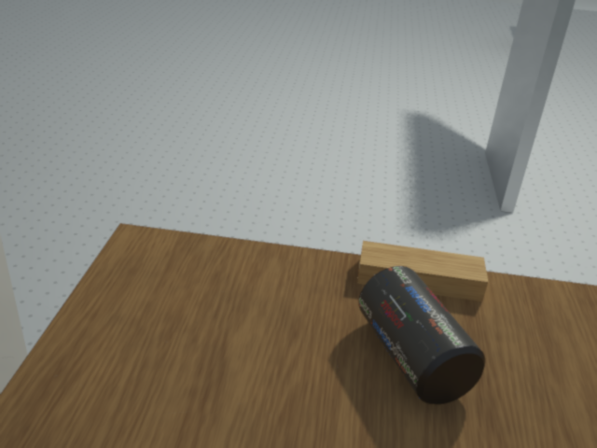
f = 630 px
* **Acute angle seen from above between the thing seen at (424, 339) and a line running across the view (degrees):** 69°
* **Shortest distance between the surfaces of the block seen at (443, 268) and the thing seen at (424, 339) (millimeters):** 35 millimetres
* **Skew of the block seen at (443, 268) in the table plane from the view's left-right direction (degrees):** 9°
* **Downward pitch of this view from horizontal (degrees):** 33°
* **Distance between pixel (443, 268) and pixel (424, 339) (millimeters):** 161 millimetres
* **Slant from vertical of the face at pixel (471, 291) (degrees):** 0°
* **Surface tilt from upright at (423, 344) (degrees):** 48°
